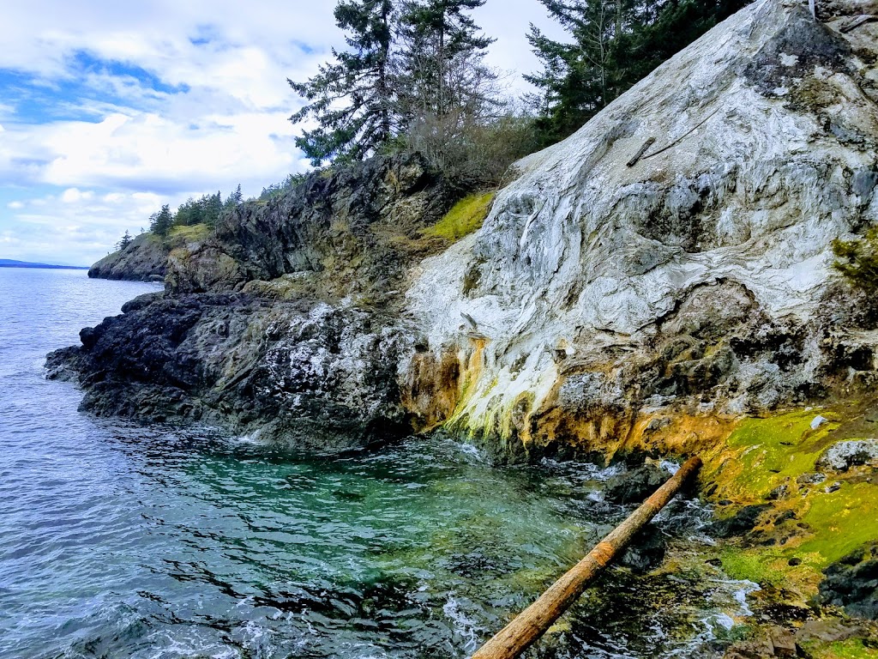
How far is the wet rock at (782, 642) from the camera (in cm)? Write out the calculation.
Endpoints: (781, 627), (781, 658)
Real size ≈ 32.4 cm
Apparent size = 658 - 627 = 31 px
Focal length ≈ 540 px
Distance = focal length * real size / apparent size = 540 * 32.4 / 31 = 564.4 cm
